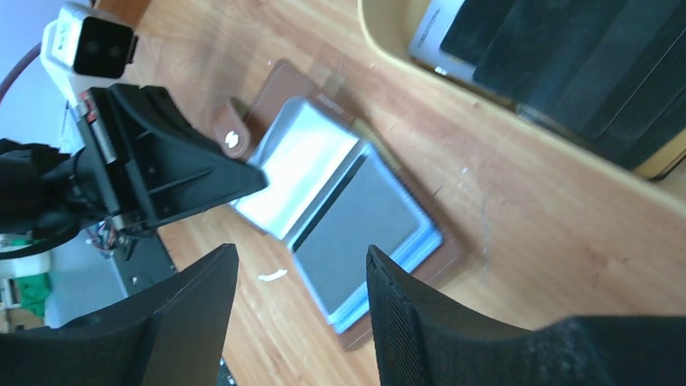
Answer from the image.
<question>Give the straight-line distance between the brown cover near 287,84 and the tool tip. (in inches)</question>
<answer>approximately 4.5 in</answer>
